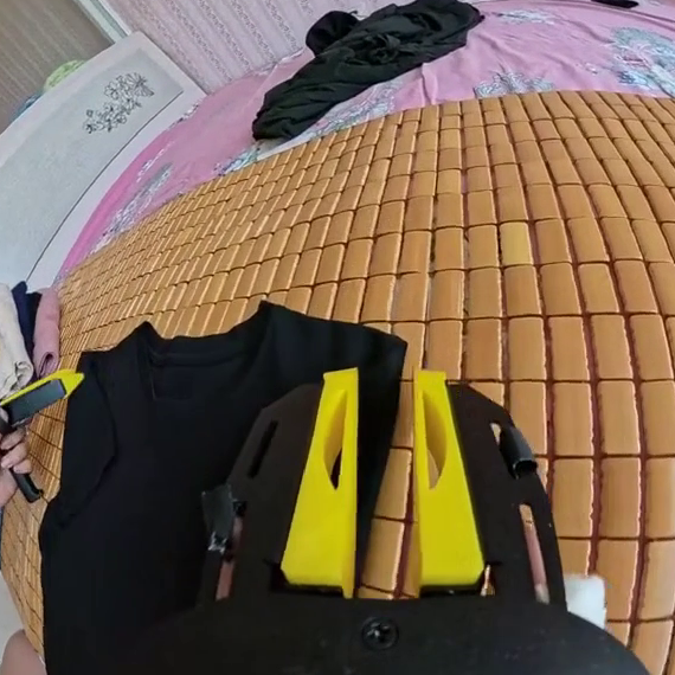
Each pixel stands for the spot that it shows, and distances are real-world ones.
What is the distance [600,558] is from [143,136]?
5.672 ft

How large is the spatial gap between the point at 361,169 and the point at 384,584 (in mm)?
374

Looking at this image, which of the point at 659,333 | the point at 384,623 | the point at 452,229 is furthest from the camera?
the point at 452,229

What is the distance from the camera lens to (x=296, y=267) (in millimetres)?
308

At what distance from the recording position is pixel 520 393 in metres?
0.163

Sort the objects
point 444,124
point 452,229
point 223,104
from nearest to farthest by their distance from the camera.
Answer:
point 452,229
point 444,124
point 223,104

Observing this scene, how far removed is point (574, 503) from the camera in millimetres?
122

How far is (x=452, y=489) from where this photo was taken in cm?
6.7

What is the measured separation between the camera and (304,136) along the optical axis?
48.0 cm

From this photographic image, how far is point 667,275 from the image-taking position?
0.145 metres

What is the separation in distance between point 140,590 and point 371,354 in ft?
0.929

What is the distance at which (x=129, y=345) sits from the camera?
0.370 m

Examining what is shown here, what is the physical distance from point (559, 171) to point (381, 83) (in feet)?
1.337

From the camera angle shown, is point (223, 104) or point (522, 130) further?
point (223, 104)

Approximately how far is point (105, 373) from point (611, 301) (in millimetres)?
513

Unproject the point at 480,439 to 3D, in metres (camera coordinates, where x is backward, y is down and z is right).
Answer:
(-0.079, 0.027, 0.038)

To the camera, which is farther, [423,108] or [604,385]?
[423,108]

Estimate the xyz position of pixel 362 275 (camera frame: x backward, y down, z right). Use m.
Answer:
(-0.260, -0.049, 0.020)

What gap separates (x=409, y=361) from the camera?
0.206m

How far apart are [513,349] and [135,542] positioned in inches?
13.56

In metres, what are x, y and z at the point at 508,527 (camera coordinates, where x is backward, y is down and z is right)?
(-0.057, 0.040, 0.036)

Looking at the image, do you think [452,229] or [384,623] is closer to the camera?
[384,623]

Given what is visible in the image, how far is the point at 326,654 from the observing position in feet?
0.119
